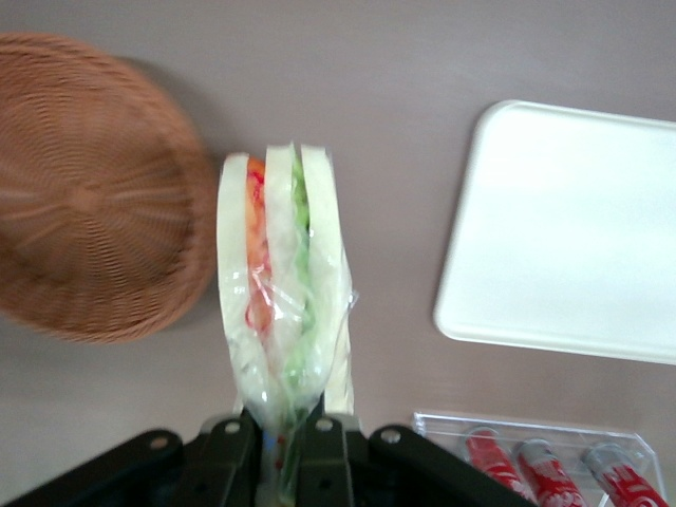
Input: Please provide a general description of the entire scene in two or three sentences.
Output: A black gripper at the bottom of the view holds a sandwich in clear plastic wrapping above a plain greyish surface. A round brown woven basket lies to the left, and a white rectangular tray lies to the right. At the lower right, a clear container holds three red cans.
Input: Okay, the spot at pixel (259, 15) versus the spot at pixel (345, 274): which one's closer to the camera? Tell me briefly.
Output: The spot at pixel (345, 274), I think.
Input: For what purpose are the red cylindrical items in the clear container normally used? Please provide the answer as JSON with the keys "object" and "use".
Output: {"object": "red cans", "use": "holding a beverage for drinking"}
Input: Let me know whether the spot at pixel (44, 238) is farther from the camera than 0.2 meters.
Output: Yes
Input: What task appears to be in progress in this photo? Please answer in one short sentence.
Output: The gripper appears to be holding a packaged food item in order to move it.
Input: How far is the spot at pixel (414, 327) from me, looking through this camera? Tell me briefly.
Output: Depth: 0.49 meters.
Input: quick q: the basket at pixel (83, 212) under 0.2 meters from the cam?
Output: No
